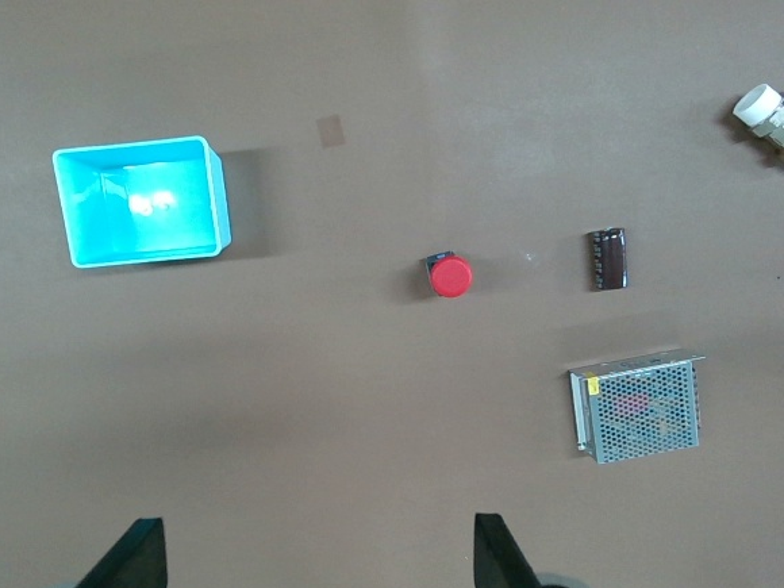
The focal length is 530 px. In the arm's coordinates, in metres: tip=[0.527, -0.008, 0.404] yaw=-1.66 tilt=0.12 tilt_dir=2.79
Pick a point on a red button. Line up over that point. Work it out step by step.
Red button: at (452, 276)
Spot straight below the gripper: (357, 311)
Error right in the picture ≈ 0.091 m
Error up in the picture ≈ 0.043 m
Picture right, in the arm's axes = (cos(yaw), sin(yaw)) = (cos(-1.66), sin(-1.66)) = (-0.089, -0.996)
Picture up, in the arm's axes = (-sin(yaw), cos(yaw)) = (0.996, -0.089)
Move = error right * picture right + error up * picture up = 0.091 * (-0.089, -0.996) + 0.043 * (0.996, -0.089) = (0.035, -0.094) m
New position = tip + move = (0.527, -0.008) + (0.035, -0.094) = (0.562, -0.102) m
Distance to move = sqrt(0.035^2 + (-0.094)^2) = 0.100 m
Lined up before moving (within 0.02 m)? 0.100 >= 0.02, so no
